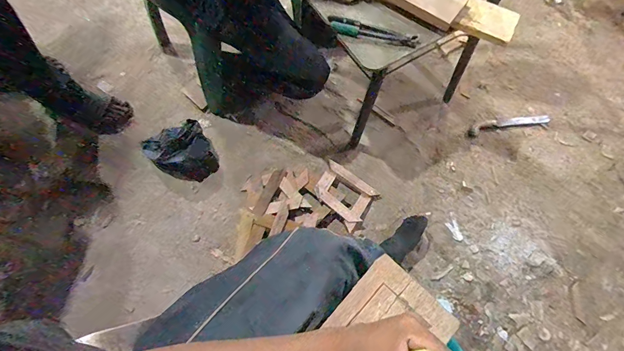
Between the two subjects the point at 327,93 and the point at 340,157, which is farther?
the point at 327,93

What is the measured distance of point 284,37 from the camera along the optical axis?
3.864 ft

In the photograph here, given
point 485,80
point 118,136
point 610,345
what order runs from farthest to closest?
point 485,80, point 118,136, point 610,345

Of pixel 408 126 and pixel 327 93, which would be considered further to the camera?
pixel 327 93

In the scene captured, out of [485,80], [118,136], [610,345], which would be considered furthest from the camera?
[485,80]

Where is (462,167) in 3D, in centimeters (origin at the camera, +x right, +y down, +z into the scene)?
(51.7, -2.7, 120.7)

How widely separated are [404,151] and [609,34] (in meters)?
1.122

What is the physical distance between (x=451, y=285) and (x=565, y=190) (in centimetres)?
55.9

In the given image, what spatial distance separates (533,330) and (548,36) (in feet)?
3.993

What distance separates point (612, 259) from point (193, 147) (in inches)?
55.01

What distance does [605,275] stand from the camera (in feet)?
3.651

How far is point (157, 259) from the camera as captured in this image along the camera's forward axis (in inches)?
41.24

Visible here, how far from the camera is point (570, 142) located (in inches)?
50.91

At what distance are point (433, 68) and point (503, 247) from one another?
0.714 metres

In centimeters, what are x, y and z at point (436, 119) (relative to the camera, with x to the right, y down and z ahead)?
(45.4, -20.5, 128.4)

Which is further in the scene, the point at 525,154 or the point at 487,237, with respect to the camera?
the point at 525,154

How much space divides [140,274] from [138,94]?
68.0 centimetres

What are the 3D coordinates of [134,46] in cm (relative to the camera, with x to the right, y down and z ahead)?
(-68.1, -49.3, 134.7)

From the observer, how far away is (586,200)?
1.201 m

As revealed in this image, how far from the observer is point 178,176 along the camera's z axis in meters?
1.135

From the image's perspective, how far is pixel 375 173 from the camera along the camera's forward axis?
3.835ft

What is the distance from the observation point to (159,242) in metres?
1.071

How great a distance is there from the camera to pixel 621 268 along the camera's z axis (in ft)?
3.664
